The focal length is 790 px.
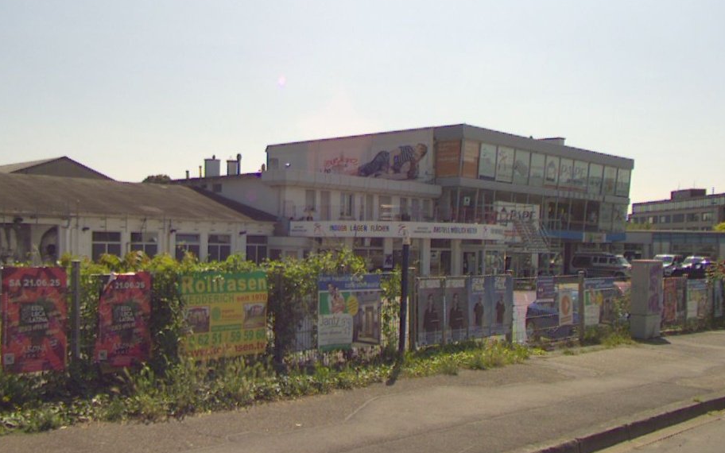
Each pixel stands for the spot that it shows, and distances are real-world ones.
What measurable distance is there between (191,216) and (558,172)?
124ft

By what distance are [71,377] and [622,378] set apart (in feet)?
21.3

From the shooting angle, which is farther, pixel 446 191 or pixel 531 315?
pixel 446 191

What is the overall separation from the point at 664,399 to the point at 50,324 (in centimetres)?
649

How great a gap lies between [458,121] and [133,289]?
5213cm

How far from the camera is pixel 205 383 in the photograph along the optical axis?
6.72m

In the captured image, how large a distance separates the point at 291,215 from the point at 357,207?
23.0ft

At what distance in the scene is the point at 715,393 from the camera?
376 inches

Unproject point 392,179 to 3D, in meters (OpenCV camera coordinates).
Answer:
(1.84, -3.02, 53.80)

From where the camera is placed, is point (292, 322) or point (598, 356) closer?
point (292, 322)

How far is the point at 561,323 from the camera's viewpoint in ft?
44.5

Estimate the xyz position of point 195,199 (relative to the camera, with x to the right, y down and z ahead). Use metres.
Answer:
(-9.89, -1.56, 46.12)

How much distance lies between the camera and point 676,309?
17.5 m

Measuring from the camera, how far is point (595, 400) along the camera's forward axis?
27.5 feet

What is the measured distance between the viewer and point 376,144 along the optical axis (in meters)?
62.2

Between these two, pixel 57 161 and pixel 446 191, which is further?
pixel 57 161

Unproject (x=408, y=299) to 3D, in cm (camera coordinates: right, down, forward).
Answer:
(53, 85, 980)

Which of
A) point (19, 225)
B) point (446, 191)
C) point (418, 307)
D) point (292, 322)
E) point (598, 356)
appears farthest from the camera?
point (446, 191)

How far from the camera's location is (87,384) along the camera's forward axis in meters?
6.34

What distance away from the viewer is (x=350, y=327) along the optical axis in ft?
30.4

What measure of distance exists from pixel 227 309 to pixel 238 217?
35981 millimetres

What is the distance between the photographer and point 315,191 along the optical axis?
161 ft

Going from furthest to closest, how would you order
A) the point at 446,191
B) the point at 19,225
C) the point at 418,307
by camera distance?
1. the point at 446,191
2. the point at 19,225
3. the point at 418,307
